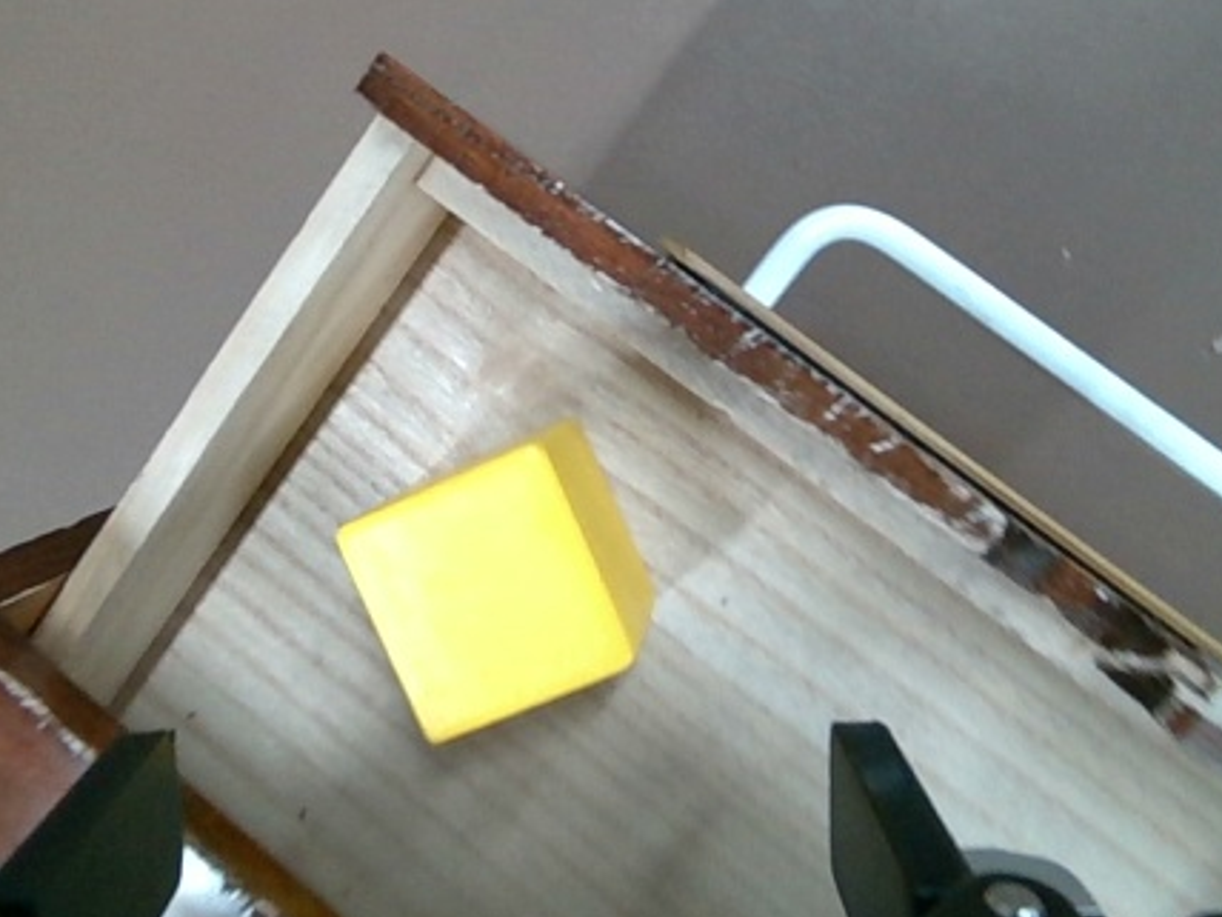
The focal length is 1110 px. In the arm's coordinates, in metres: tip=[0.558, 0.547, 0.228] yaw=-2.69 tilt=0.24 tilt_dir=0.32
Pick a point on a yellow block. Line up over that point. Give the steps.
Yellow block: at (503, 584)
Going straight down, the gripper lands at: (583, 628)
Error right in the image ≈ -0.016 m
Error up in the image ≈ 0.009 m
Image right, in the arm's axes = (cos(yaw), sin(yaw)) = (cos(-2.69), sin(-2.69)) = (-0.900, -0.436)
Image up, in the arm's axes = (-sin(yaw), cos(yaw)) = (0.436, -0.900)
Move = error right * image right + error up * image up = -0.016 * (-0.900, -0.436) + 0.009 * (0.436, -0.900) = (0.018, -0.001) m
Target = tip + move = (0.558, 0.547) + (0.018, -0.001) = (0.576, 0.546) m
Distance to move = sqrt(0.018^2 + (-0.001)^2) = 0.018 m
Lined up already (within 0.02 m)? 0.018 < 0.02, so yes
